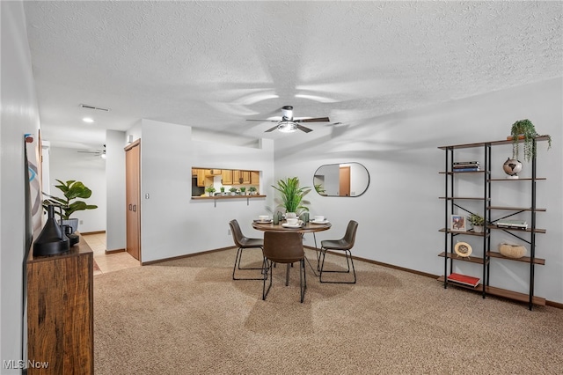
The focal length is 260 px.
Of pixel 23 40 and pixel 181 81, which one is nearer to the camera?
pixel 23 40

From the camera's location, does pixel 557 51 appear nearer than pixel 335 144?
Yes

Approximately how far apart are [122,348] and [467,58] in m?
3.90

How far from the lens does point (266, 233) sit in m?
3.04

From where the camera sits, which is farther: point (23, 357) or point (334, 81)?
point (334, 81)

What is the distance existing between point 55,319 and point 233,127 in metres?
4.03

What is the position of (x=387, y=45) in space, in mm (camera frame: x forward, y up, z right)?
(2168, 1173, 875)

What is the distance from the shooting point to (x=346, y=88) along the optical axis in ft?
10.1

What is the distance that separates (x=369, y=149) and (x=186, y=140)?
130 inches

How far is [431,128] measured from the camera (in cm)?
377

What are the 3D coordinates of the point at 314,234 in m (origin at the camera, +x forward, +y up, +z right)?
(5.23, -0.94, 0.66)

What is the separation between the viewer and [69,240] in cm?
172

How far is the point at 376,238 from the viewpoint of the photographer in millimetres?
4398

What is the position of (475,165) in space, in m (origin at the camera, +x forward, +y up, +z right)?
(3.19, 0.27, 2.36)

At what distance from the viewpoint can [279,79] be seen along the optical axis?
2807 millimetres

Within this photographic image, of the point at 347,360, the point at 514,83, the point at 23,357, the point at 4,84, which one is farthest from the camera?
the point at 514,83

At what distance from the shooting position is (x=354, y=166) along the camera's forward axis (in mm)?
4738

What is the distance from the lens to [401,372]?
6.07 ft

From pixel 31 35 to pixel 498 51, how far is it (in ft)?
12.4

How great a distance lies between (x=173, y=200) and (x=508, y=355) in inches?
184

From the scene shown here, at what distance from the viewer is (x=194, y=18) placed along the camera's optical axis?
1.82 meters

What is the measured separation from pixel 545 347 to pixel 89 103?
5528 millimetres

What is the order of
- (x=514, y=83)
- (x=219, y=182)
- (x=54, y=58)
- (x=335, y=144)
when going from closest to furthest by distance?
(x=54, y=58)
(x=514, y=83)
(x=335, y=144)
(x=219, y=182)
